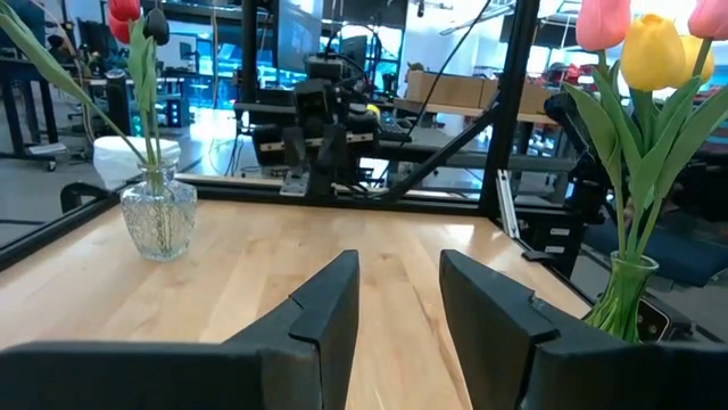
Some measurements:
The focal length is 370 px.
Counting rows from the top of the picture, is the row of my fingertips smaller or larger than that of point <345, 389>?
smaller
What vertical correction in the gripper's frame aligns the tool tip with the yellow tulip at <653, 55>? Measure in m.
up by 0.068
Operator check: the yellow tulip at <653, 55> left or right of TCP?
right
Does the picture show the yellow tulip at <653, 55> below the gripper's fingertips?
no
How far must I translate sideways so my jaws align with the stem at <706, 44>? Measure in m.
right by 0.204
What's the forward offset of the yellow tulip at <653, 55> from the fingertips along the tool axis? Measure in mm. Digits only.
155
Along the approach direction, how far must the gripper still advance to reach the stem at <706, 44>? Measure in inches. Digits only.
6.2
